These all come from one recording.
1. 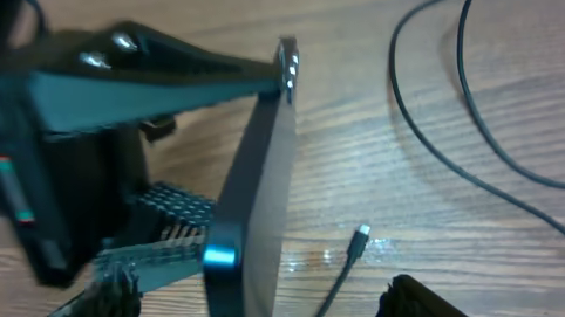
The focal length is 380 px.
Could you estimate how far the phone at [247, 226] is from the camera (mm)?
About 77 millimetres
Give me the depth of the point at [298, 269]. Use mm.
About 324 millimetres
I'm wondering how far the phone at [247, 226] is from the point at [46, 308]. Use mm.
About 371 millimetres
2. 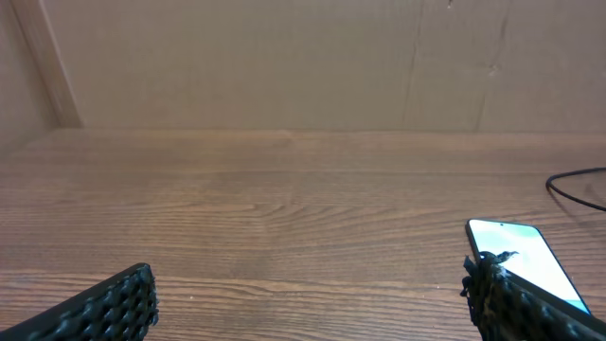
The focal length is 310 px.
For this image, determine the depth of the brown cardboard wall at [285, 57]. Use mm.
About 559 millimetres
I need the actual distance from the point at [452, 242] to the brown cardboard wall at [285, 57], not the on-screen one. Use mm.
About 410 millimetres
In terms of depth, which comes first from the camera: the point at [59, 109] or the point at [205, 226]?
The point at [205, 226]
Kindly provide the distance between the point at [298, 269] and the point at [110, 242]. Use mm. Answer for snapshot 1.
About 185 millimetres
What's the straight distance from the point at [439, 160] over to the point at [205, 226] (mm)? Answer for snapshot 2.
About 377 millimetres
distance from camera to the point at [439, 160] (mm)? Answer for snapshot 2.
About 505 millimetres
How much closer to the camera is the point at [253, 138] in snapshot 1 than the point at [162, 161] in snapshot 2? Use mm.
408 millimetres
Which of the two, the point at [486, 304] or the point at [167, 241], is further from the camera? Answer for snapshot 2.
The point at [167, 241]
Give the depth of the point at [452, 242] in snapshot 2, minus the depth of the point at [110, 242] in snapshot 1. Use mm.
170 millimetres
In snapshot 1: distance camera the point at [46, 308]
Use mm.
About 350 millimetres
